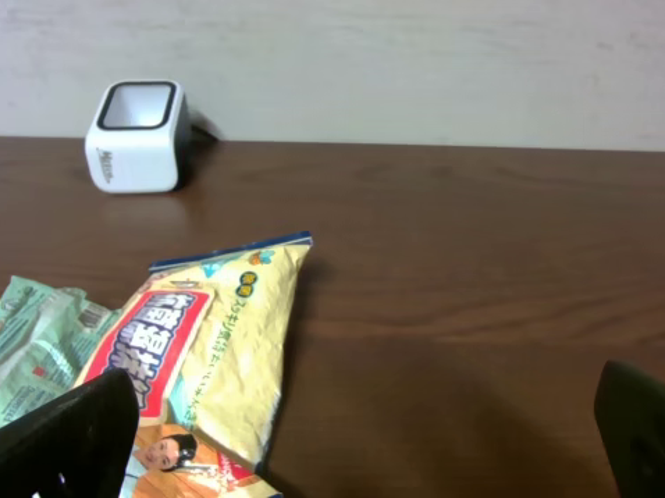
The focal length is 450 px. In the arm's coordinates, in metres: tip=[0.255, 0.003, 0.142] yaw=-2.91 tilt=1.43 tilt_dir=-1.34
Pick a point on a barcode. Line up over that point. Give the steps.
Barcode: at (92, 315)
Going straight down, the gripper lands: below the picture
Error right in the picture ≈ -0.176 m
Error up in the picture ≈ 0.161 m
Picture right, in the arm's axes = (cos(yaw), sin(yaw)) = (cos(-2.91), sin(-2.91)) = (-0.973, -0.230)
Picture up, in the arm's axes = (-sin(yaw), cos(yaw)) = (0.230, -0.973)
Move = error right · picture right + error up · picture up = -0.176 · (-0.973, -0.230) + 0.161 · (0.230, -0.973) = (0.208, -0.116) m
Goal = tip + move = (0.255, 0.003) + (0.208, -0.116) = (0.463, -0.113) m
Distance to move = √(0.208² + (-0.116)²) = 0.238 m
Lined up before the move (within 0.02 m)? 0.238 ≥ 0.02, so no
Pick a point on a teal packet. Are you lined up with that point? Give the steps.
Teal packet: at (21, 366)
Going straight down, the gripper lands: below the picture
Error right in the picture ≈ -0.181 m
Error up in the picture ≈ 0.104 m
Picture right, in the arm's axes = (cos(yaw), sin(yaw)) = (cos(-2.91), sin(-2.91)) = (-0.973, -0.230)
Picture up, in the arm's axes = (-sin(yaw), cos(yaw)) = (0.230, -0.973)
Move = error right · picture right + error up · picture up = -0.181 · (-0.973, -0.230) + 0.104 · (0.230, -0.973) = (0.200, -0.060) m
Goal = tip + move = (0.255, 0.003) + (0.200, -0.060) = (0.455, -0.057) m
Distance to move = √(0.200² + (-0.060)²) = 0.209 m
Lined up (within 0.02 m)? 0.209 ≥ 0.02, so no
